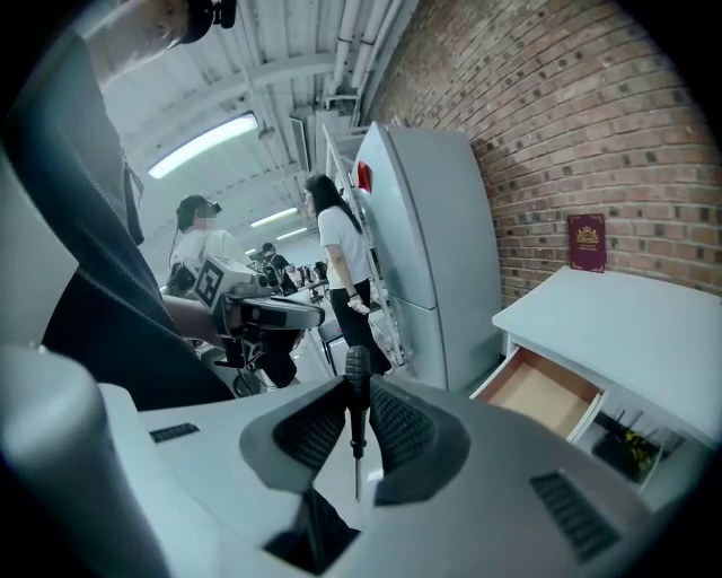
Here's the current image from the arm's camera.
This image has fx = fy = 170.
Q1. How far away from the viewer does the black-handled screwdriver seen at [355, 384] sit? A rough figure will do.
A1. 10 centimeters

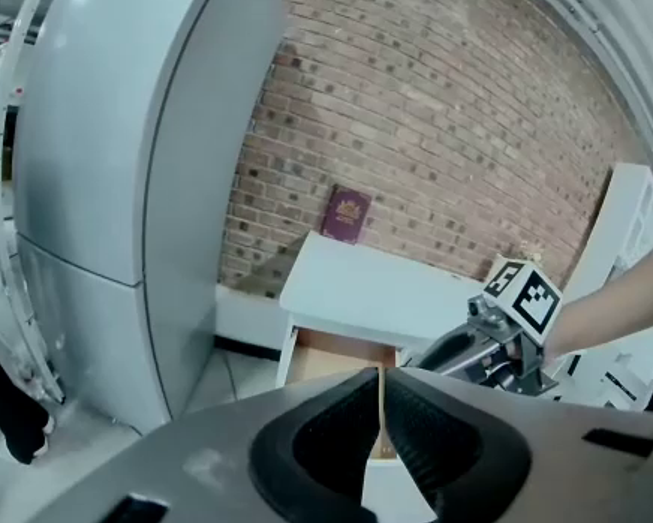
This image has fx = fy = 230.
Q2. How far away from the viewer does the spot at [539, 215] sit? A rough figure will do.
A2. 93 centimeters

